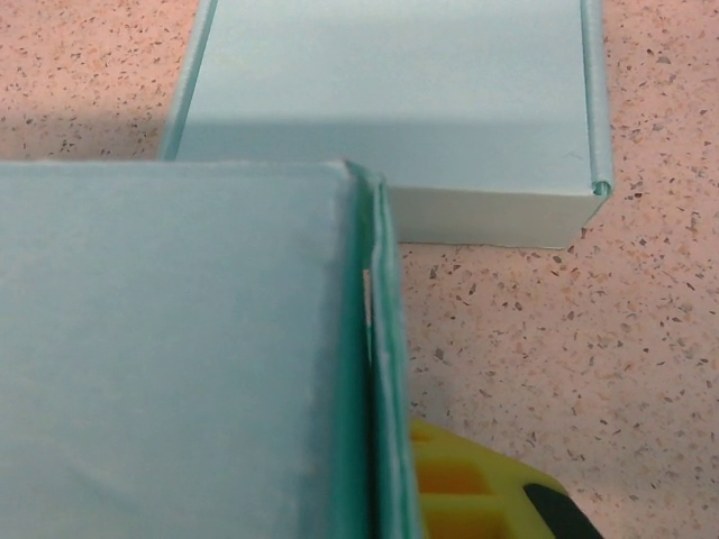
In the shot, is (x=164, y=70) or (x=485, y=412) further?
(x=164, y=70)

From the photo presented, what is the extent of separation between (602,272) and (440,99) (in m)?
0.09

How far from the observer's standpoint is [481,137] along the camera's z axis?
0.14m

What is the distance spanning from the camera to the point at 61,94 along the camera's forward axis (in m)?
0.23

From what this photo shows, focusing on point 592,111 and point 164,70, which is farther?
point 164,70

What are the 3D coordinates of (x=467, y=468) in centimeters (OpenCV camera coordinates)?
(1.7, 3.0, 6.8)

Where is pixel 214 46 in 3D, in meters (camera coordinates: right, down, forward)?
(-0.057, -0.088, 0.169)

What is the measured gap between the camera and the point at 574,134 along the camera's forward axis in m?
0.14

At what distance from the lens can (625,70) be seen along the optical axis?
0.19 metres

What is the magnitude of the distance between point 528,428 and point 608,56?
16.6cm

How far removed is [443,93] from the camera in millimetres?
150

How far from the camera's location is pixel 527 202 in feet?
0.46

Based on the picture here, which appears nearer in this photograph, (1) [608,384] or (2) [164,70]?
(1) [608,384]

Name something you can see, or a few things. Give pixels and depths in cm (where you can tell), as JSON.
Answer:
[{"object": "upright wall", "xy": [225, 359]}, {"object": "flat panel", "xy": [393, 101], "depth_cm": 15.1}]

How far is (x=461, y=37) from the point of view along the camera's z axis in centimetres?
15.6

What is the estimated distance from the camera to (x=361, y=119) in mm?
150

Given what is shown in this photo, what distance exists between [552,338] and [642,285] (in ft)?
0.13

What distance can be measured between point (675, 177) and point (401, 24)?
4.89 inches
